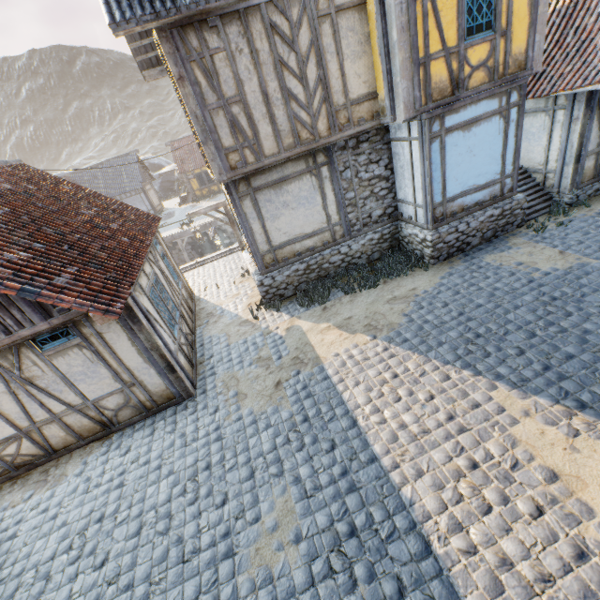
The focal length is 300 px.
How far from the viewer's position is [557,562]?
336cm

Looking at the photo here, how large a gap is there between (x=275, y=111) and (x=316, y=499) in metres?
7.93

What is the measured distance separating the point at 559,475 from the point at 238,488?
4691 mm

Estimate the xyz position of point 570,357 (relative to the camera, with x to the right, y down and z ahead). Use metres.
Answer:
(4.81, 1.03, 5.34)

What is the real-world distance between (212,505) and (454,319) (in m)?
6.13

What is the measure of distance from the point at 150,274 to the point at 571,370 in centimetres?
908

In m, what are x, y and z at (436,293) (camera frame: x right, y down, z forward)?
(3.57, -0.16, 7.86)

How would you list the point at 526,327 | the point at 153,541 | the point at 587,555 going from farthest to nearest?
the point at 526,327
the point at 153,541
the point at 587,555

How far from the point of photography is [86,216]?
8.04 metres

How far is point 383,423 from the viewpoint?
5.30m

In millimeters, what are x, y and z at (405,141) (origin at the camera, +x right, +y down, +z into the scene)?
(2867, -4320, 8156)

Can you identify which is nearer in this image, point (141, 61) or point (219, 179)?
point (219, 179)

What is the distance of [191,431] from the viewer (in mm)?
6359

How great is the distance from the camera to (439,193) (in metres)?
8.27

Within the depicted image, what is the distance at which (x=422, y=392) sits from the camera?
5594 mm

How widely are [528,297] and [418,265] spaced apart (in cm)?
287

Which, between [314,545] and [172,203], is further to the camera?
[172,203]

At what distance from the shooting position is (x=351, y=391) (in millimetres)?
6062

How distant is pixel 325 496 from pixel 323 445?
2.67 ft

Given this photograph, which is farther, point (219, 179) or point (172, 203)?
point (172, 203)

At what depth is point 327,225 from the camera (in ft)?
30.7

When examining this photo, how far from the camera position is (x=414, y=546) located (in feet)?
12.5

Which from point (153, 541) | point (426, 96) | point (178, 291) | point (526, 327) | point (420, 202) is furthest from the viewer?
point (178, 291)
